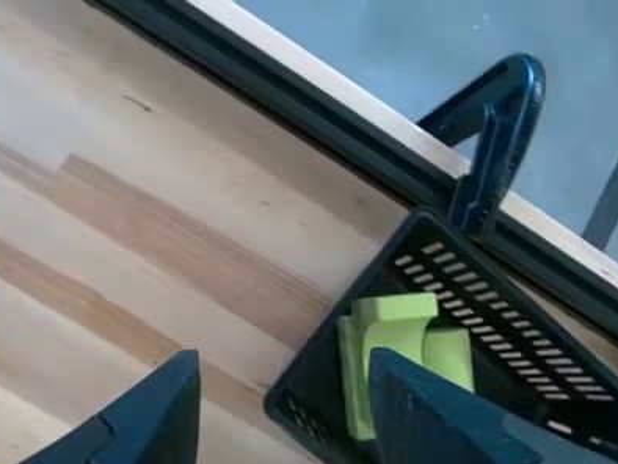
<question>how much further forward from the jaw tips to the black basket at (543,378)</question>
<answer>The black basket at (543,378) is 132 millimetres ahead.</answer>
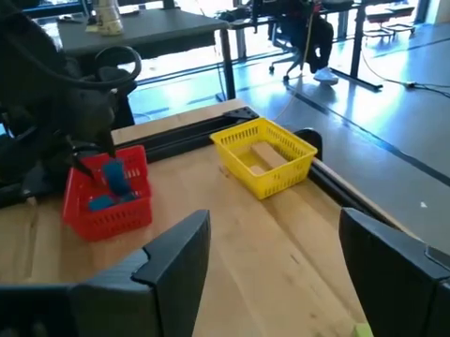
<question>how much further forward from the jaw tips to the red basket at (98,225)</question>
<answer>The red basket at (98,225) is 254 millimetres ahead.</answer>
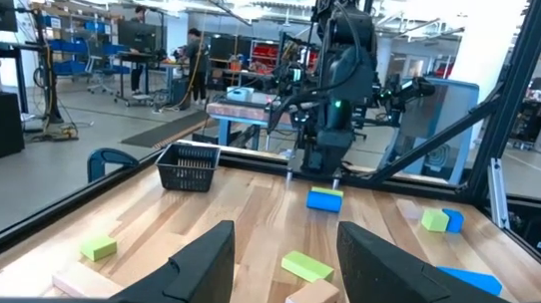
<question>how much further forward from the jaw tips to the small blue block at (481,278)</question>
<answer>The small blue block at (481,278) is 257 millimetres ahead.</answer>
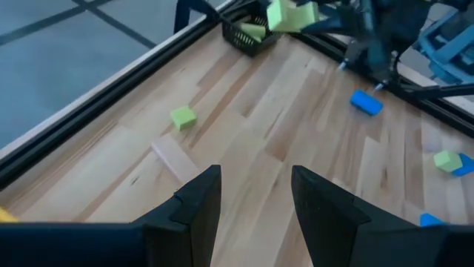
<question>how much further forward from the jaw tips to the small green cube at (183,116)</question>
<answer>The small green cube at (183,116) is 275 millimetres ahead.</answer>
